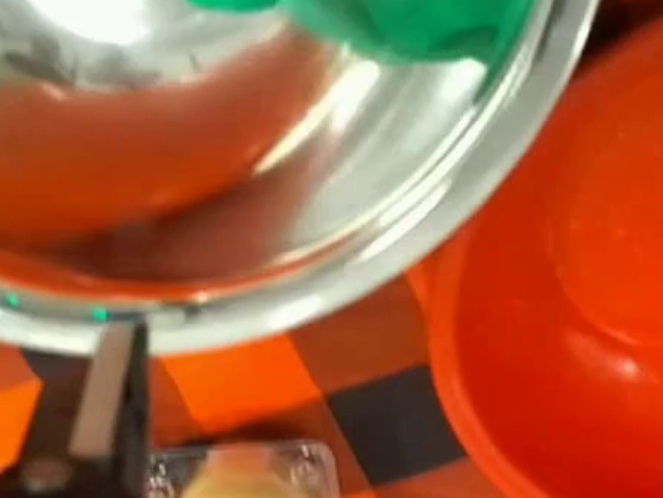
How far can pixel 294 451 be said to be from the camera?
0.337m

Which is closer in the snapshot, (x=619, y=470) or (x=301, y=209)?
(x=301, y=209)

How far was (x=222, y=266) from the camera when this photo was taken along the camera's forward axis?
0.253m

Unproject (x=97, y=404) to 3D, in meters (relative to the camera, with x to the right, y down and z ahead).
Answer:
(-0.029, 0.019, 0.131)

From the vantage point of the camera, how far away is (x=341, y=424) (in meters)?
0.349

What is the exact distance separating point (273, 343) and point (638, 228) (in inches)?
4.36

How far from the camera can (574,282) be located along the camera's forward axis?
1.051 feet

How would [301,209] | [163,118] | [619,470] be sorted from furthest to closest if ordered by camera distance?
[619,470], [163,118], [301,209]

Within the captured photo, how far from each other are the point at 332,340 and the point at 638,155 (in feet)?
0.336

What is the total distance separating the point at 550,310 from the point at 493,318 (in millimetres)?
30

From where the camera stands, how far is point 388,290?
12.77 inches

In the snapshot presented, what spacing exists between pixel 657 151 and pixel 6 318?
17.6 cm

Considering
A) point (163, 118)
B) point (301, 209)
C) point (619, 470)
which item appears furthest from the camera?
point (619, 470)

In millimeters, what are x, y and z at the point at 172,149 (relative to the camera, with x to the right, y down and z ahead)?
(-42, -26, 281)

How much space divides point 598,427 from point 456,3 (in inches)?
5.65

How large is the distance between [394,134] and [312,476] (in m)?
0.125

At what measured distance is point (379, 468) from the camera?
1.169 feet

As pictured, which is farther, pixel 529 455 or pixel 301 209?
pixel 529 455

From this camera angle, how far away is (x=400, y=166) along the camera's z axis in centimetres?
24.2

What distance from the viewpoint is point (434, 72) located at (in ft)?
0.810

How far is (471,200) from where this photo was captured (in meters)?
0.228

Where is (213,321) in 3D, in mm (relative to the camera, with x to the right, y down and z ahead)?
(-27, 16, 246)
